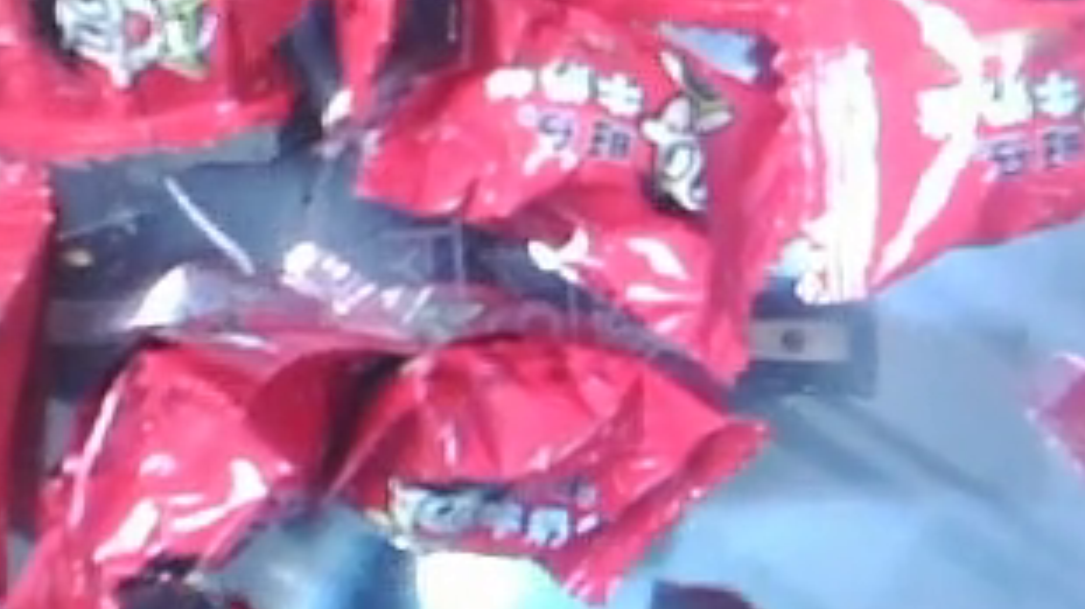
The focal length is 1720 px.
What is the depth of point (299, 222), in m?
0.167
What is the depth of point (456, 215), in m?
0.149
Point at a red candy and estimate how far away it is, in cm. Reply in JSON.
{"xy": [561, 453], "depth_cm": 15.4}
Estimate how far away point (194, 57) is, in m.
0.150
